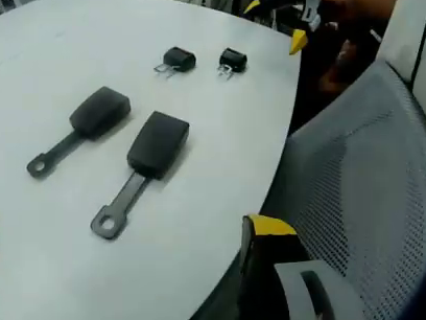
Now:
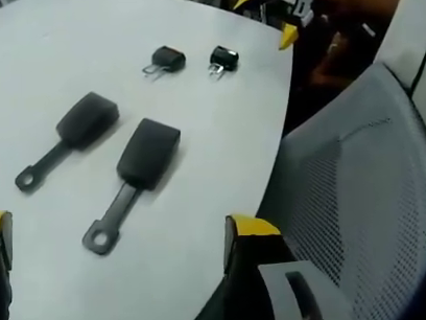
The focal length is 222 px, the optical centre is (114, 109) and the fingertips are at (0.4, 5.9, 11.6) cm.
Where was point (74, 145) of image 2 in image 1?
[86, 135]
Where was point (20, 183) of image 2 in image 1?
[31, 169]
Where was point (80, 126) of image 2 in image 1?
[93, 117]
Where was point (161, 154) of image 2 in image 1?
[170, 145]
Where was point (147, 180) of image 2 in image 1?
[156, 169]
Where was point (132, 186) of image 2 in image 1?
[141, 175]
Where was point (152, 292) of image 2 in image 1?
[159, 278]
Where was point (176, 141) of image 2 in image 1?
[185, 133]
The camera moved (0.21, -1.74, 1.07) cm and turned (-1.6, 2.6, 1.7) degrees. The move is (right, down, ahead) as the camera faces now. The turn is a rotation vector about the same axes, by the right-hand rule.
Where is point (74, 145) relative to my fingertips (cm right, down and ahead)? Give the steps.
Match in image 1: (86, 135)
Lens distortion: small
Corrected for the turn = (86, 135) rotated by (1.6, -2.6, -1.7) degrees = (76, 130)
Shift in y = 130 − 145 = -15 px
Pixels from centre = 130 − 109 = 21 px
Depth = (focal length × move down − pixels from centre × move ahead) ÷ shift = (222 × (-1.74) − 21 × 1.07) ÷ (-15) = (-386.28 − 22.47) ÷ (-15) = -408.75 ÷ (-15) = 27.2 cm
Right of the camera ≈ -5.0 cm
Down from the camera ≈ 4.6 cm
Offset = (right, down, depth) − fingertips = (-5.0, 4.6, 27.2) − (0.4, 5.9, 11.6) = (-5.4, -1.3, 15.6) cm
If I closed now, would that point be between the fingertips? no
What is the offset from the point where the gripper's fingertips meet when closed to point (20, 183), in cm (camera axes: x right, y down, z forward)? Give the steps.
Match in image 1: (31, 169)
Lens distortion: too large to triangulate
Depth by eye ≈ 22.6 cm
Right of the camera ≈ -10.7 cm
Down from the camera ≈ 8.4 cm
Offset = (right, down, depth) − fingertips = (-10.7, 8.4, 22.6) − (0.4, 5.9, 11.6) = (-11.1, 2.5, 11.0) cm
If I closed now, would that point be between the fingertips? no
